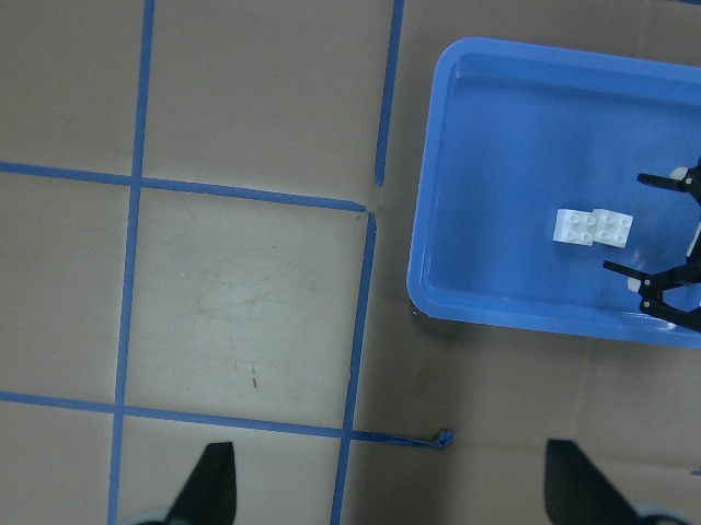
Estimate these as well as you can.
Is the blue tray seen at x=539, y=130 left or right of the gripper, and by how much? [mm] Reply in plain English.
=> Measured left/right from the fingertips, the blue tray seen at x=539, y=130 sits 172 millimeters to the right.
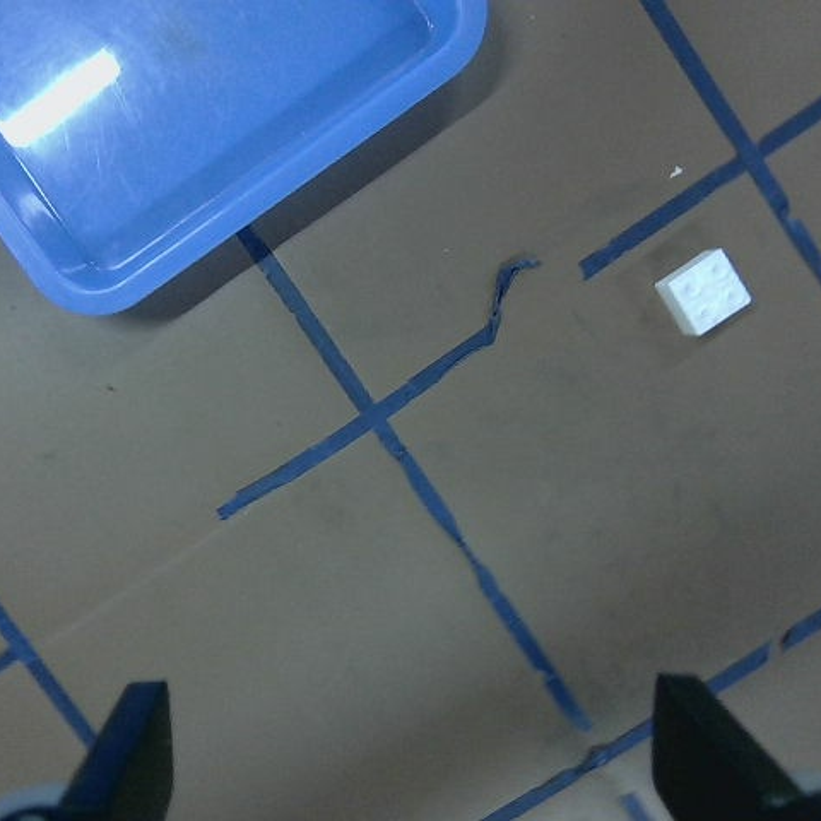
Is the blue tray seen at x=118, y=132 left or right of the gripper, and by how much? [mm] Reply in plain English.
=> Measured left/right from the fingertips, the blue tray seen at x=118, y=132 sits 133 millimeters to the left.
